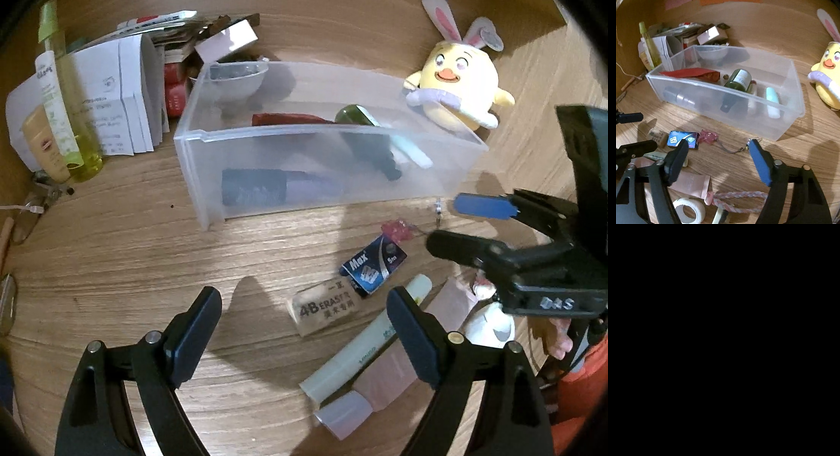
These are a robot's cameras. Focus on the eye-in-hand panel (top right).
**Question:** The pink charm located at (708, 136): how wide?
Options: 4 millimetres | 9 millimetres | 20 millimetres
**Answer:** 20 millimetres

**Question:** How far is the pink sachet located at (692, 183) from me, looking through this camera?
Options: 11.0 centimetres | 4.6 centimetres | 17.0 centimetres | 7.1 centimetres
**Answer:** 11.0 centimetres

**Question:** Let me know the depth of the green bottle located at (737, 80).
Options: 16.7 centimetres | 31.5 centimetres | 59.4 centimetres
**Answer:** 16.7 centimetres

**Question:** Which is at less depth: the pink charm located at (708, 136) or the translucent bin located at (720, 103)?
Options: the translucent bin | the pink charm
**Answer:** the translucent bin

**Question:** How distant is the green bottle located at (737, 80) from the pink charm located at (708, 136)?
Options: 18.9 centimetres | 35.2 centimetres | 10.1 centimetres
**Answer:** 10.1 centimetres

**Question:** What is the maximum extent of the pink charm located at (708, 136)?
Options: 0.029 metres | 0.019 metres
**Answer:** 0.029 metres

